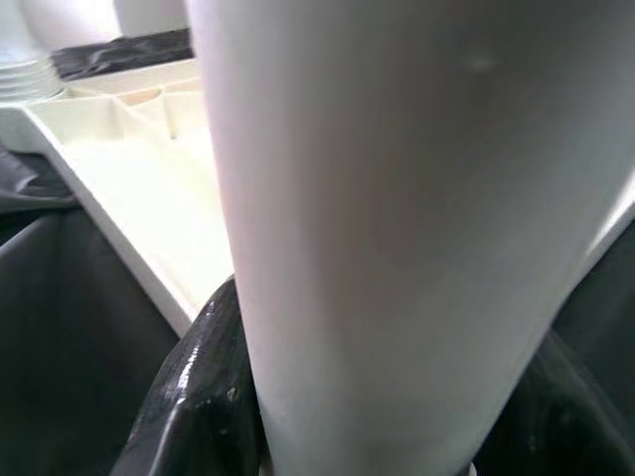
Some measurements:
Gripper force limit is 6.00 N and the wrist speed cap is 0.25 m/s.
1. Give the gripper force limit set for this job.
6.00 N
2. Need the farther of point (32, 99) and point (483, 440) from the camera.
The farther one is point (32, 99).
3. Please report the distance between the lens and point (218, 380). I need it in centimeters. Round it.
Around 6 cm.
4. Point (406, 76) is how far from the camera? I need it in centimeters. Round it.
That's 4 cm.
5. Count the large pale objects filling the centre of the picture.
One
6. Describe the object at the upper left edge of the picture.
It is a translucent whitish object with ridges around its lower part.
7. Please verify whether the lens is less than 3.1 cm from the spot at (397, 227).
No.
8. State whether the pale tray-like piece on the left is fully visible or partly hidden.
It is partly hidden behind the large object in front of it.
